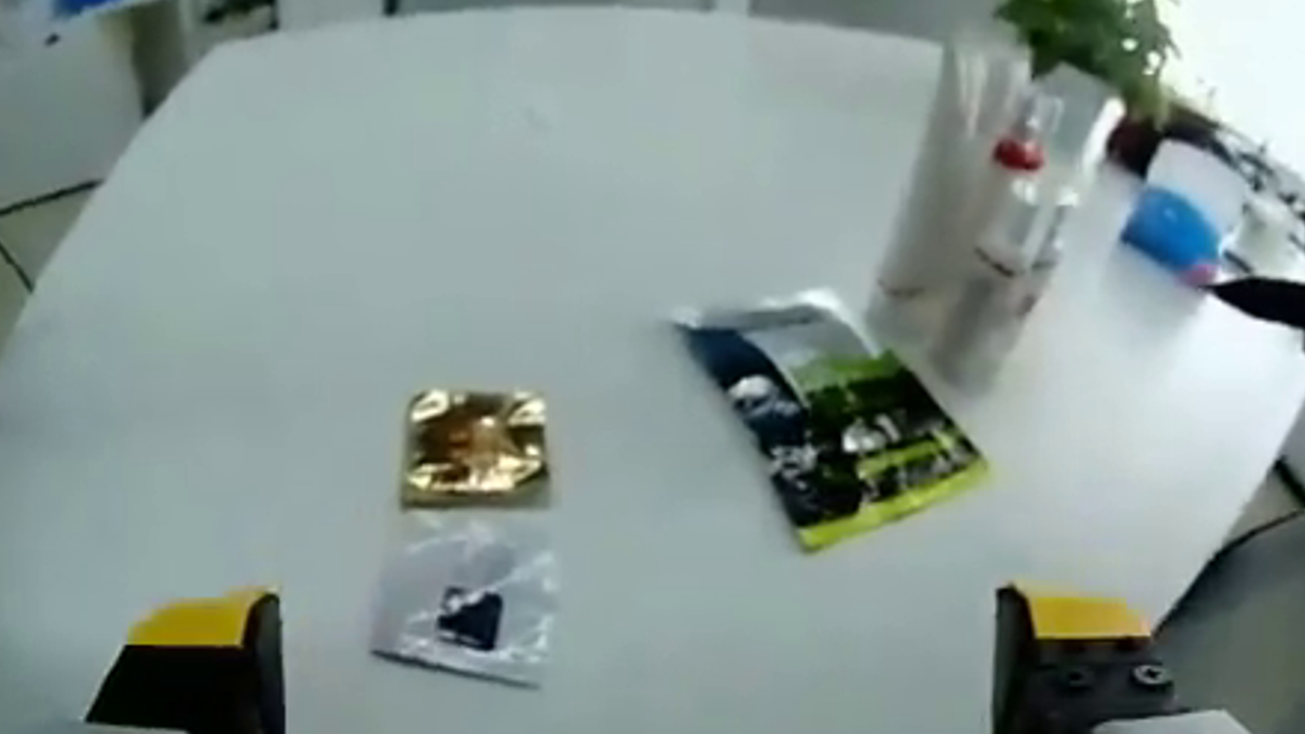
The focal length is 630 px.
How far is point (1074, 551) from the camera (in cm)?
23.8
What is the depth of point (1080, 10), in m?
0.688
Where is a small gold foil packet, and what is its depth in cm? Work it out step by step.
Pixel: (474, 444)
Edge pixels: (405, 448), (545, 448)
Size in pixels = 545 - 405 = 140 px
Actual size ≈ 6.2 cm
Distance = focal length · actual size / size in pixels = 630 · 6.2 / 140 = 27.9 cm
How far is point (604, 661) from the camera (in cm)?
20.0
